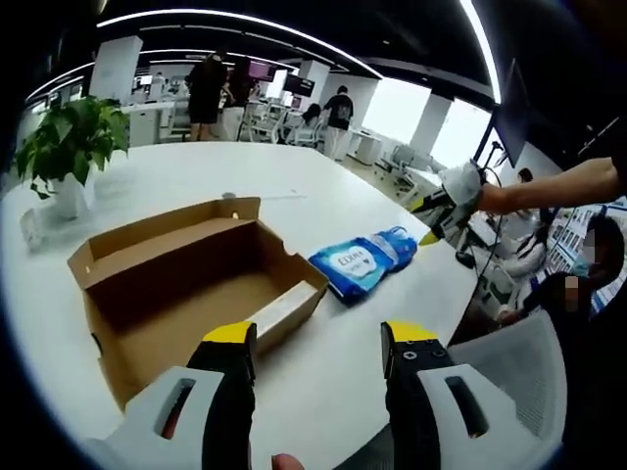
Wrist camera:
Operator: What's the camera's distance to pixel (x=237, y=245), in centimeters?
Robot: approximately 30.9 cm
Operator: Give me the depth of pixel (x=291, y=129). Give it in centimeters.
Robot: approximately 294.2 cm
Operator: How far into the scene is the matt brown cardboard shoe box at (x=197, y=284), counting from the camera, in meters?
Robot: approximately 0.274 m
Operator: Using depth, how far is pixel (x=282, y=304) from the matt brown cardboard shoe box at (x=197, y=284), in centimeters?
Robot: approximately 15.0 cm
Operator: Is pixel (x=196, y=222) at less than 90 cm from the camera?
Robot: yes
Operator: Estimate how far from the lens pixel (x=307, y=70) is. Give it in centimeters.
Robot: approximately 495.5 cm
